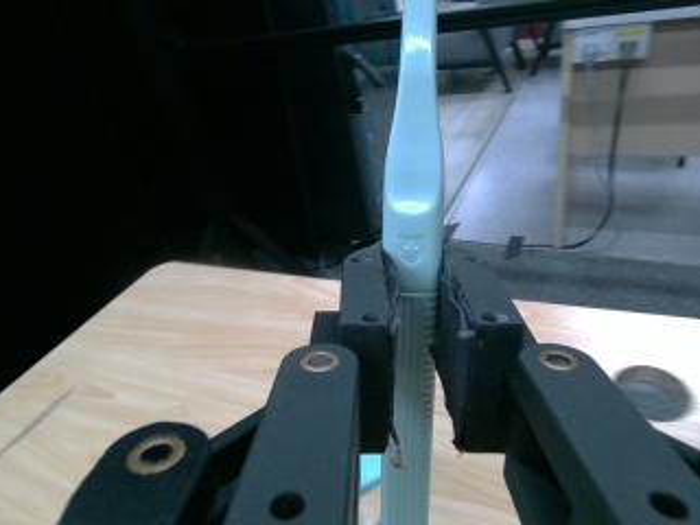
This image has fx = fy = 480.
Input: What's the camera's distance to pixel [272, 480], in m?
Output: I'd estimate 0.051 m.
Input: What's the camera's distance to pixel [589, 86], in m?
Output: I'd estimate 1.201 m.
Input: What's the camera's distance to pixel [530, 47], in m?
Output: I'd estimate 3.218 m.
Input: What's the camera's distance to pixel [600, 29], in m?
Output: I'd estimate 1.106 m.
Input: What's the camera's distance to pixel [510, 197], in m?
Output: I'd estimate 1.879 m.
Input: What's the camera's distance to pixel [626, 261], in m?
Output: I'd estimate 1.419 m.
